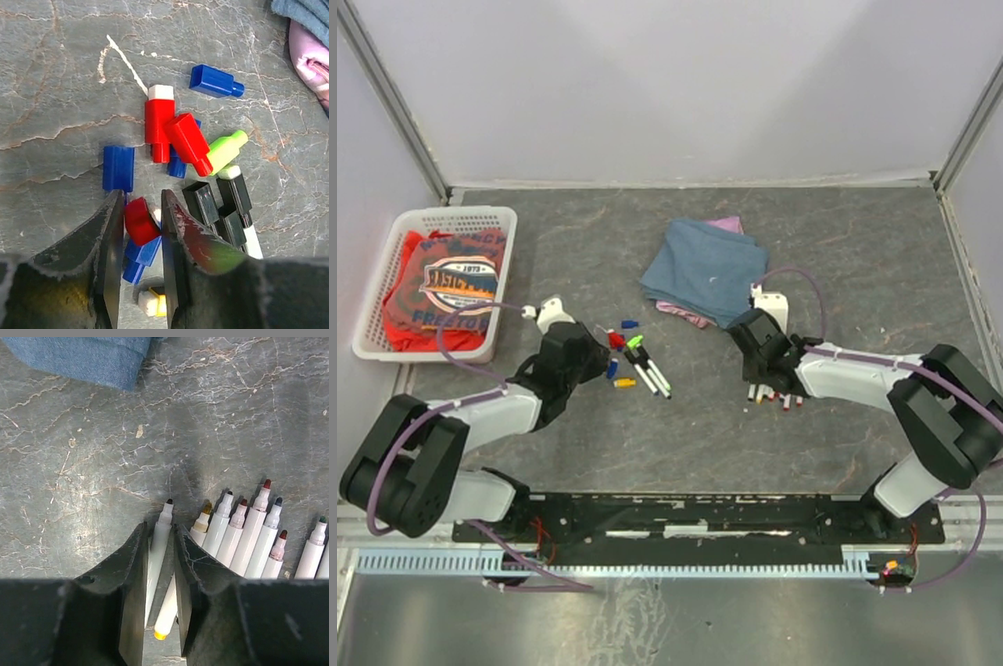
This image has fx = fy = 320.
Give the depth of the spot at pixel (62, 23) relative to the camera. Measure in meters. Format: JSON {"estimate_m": 0.147}
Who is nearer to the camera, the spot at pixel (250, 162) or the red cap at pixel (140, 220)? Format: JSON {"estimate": "red cap at pixel (140, 220)"}
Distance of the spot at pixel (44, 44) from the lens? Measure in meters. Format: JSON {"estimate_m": 0.144}
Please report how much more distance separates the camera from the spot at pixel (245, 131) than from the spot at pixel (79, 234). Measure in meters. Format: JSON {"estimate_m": 0.117}
